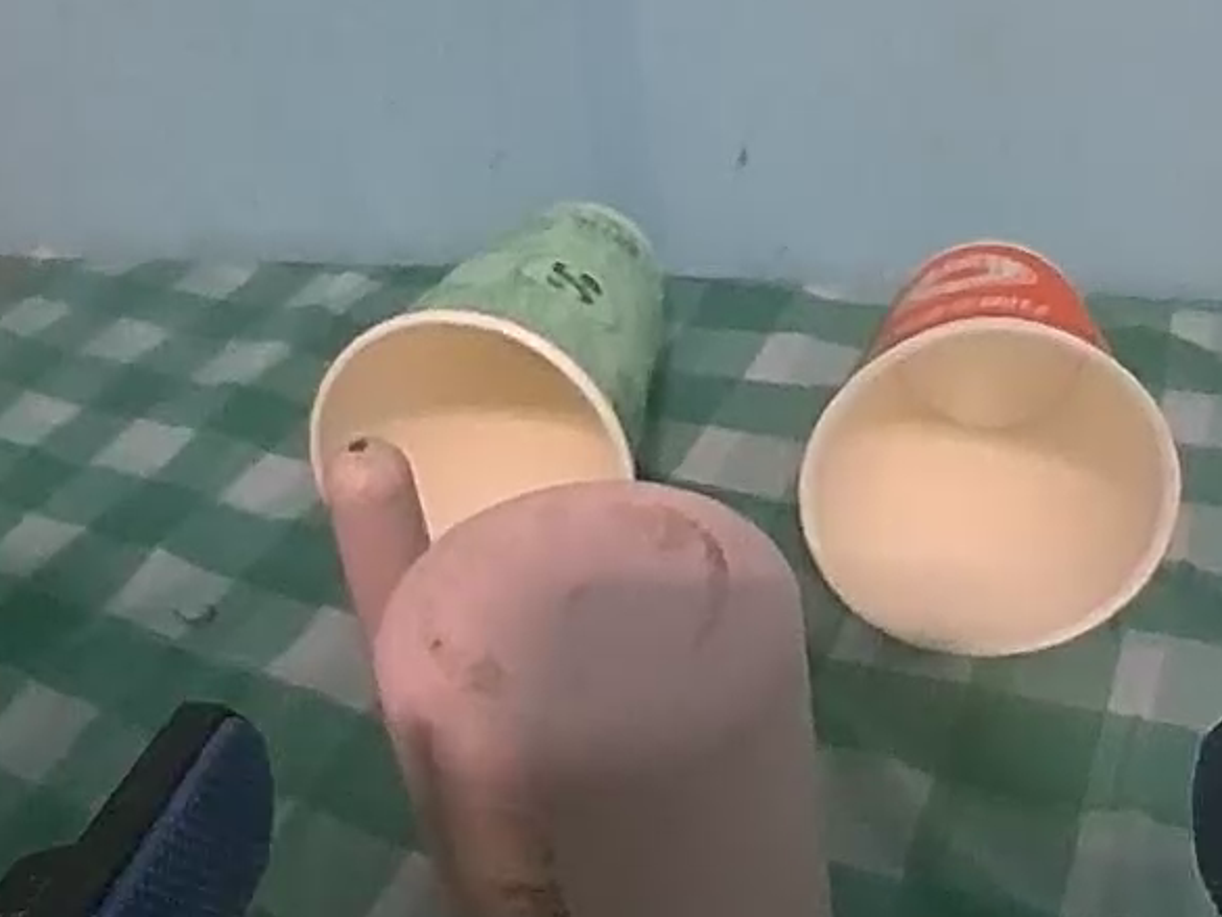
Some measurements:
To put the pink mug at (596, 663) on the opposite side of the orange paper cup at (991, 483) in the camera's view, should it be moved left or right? Right
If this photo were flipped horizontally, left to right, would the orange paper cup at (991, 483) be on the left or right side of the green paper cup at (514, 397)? Left
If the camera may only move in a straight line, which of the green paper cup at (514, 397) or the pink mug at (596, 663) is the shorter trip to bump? The pink mug
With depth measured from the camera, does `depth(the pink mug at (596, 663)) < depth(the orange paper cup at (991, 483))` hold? Yes
